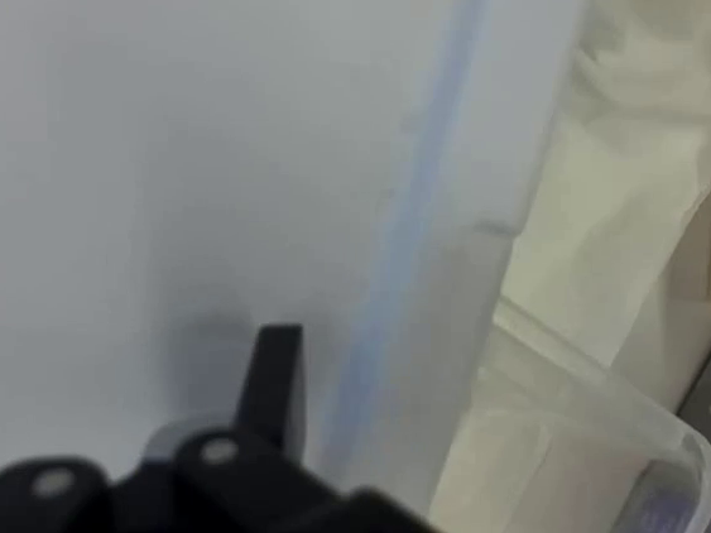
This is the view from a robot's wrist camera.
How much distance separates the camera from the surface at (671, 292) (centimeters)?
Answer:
Approx. 36.1cm
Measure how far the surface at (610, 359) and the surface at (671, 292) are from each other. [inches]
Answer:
Approx. 2.2in
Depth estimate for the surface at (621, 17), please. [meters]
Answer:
Approx. 0.281m
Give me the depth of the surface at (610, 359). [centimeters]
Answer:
Approx. 32.4cm
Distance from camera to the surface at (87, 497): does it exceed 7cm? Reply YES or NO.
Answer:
YES
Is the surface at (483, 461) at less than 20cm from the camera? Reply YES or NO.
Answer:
NO
